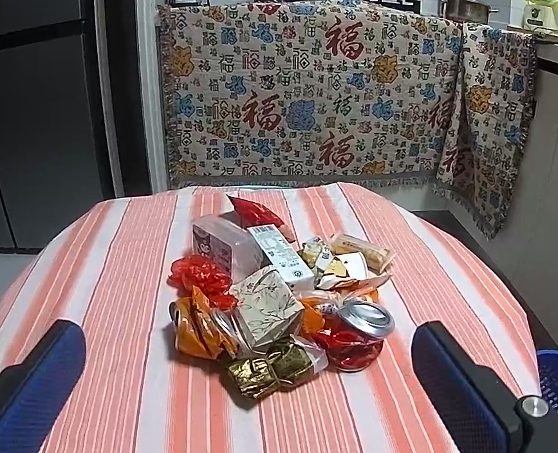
[request] Depth reading at the can at column 357, row 334?
A) 0.523 metres
B) 0.350 metres
[reply] B
[request] the spot at pixel column 232, row 54 or the spot at pixel column 458, row 157 nearer to camera
A) the spot at pixel column 458, row 157
B) the spot at pixel column 232, row 54
[reply] B
[request] Tell me the distance from the viewpoint to the spot at pixel column 11, row 440.
A) 0.063 metres
B) 0.124 metres
C) 0.175 metres
D) 0.088 metres
[reply] A
